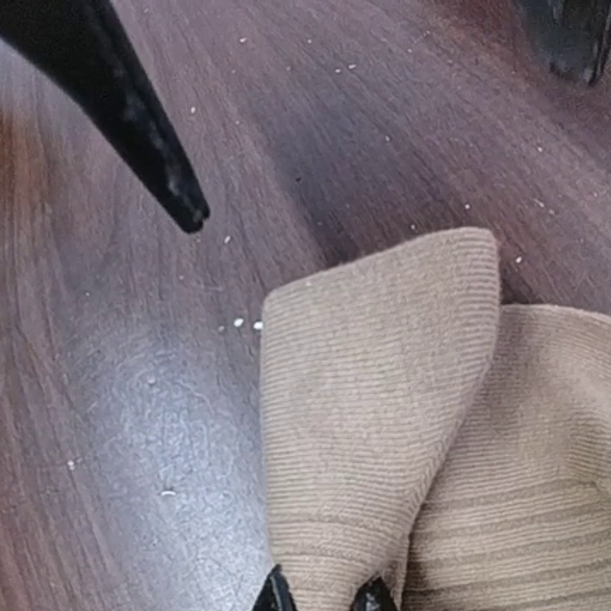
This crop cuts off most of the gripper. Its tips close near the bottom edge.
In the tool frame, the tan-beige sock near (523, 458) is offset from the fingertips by 4.4 centimeters to the right, 2.2 centimeters up and 1.7 centimeters forward.
